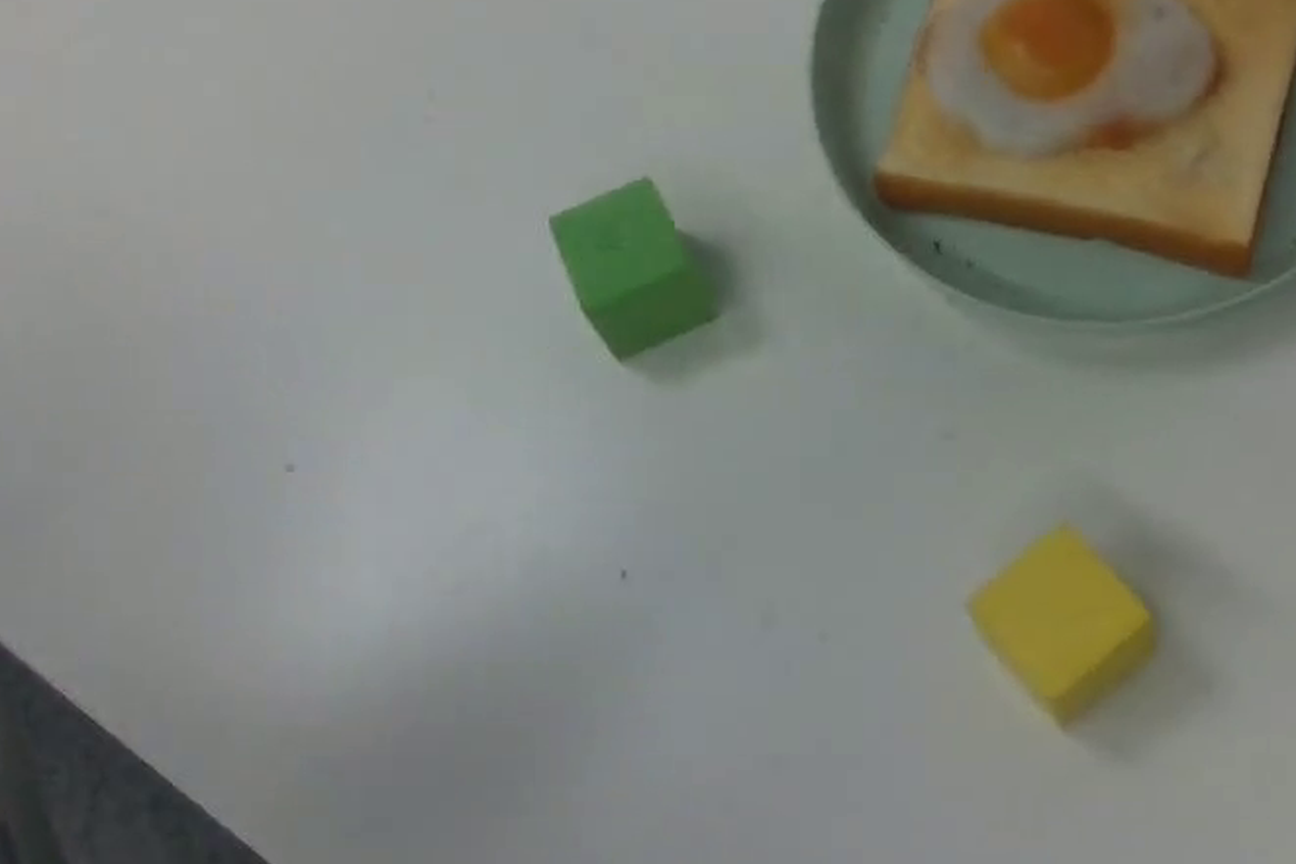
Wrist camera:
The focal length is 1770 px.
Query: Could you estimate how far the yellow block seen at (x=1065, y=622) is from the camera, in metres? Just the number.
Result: 0.463
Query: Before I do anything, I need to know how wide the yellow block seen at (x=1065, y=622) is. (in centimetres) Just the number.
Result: 3.7
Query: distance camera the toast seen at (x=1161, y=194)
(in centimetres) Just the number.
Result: 51.9
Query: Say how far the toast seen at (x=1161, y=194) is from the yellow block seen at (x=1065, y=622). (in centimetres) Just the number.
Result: 13.6
